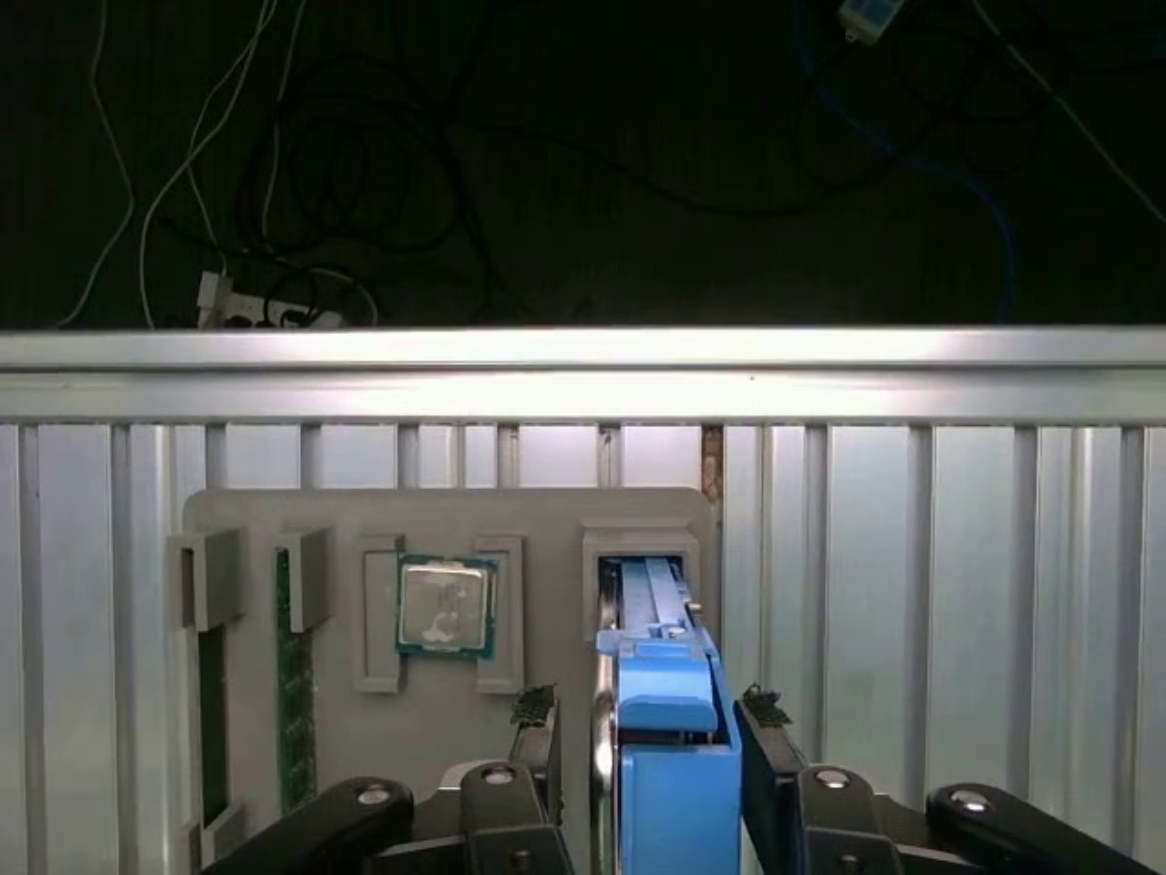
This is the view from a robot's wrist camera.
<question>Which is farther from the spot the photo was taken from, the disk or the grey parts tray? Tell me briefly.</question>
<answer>The grey parts tray.</answer>
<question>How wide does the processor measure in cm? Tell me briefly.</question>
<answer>Just about 3.6 centimetres.</answer>
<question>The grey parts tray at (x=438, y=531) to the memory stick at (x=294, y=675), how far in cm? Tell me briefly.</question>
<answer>Roughly 7.5 centimetres.</answer>
